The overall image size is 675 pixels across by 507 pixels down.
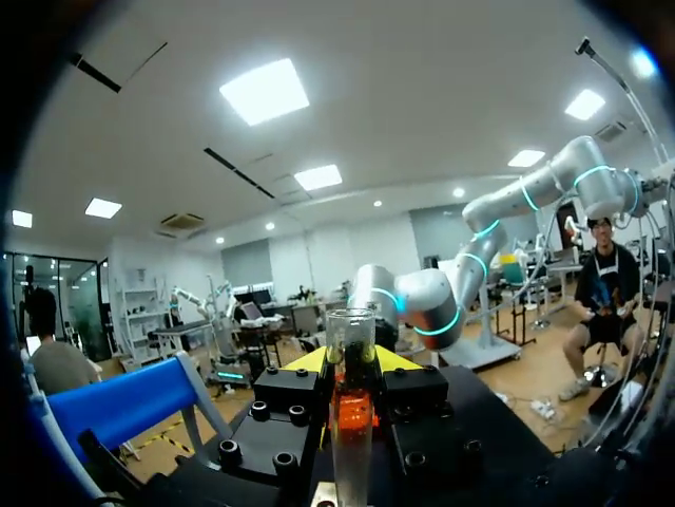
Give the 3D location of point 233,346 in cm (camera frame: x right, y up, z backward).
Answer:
(-149.5, -106.5, -249.5)

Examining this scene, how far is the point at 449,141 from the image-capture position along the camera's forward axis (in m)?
2.44

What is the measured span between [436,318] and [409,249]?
5008 millimetres

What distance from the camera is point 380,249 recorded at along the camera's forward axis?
5237 mm

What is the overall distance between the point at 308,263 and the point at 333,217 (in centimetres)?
129.2

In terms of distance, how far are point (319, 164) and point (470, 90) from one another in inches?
82.05

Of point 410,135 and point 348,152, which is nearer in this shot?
point 410,135

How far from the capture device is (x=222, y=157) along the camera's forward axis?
2.00 metres

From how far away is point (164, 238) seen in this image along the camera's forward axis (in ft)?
11.42

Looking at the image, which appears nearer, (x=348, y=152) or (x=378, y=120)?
(x=378, y=120)

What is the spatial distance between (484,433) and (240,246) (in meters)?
6.16

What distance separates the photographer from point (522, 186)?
0.41 metres

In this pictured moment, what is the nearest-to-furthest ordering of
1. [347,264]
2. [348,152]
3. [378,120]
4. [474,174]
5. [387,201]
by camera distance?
[378,120]
[348,152]
[474,174]
[387,201]
[347,264]

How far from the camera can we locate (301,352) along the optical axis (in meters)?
3.48

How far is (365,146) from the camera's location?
248.2 centimetres

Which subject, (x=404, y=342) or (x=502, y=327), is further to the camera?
(x=502, y=327)

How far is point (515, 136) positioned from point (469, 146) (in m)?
0.77

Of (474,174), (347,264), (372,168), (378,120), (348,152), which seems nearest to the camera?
(378,120)

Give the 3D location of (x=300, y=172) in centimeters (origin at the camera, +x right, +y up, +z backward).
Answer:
(-67.0, 126.0, -284.2)

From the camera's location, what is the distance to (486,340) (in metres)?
2.00

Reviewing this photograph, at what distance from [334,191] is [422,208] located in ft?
8.37

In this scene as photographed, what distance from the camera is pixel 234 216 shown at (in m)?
3.76

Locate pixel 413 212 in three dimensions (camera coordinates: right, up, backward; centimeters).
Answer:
(159.4, 127.4, -525.5)
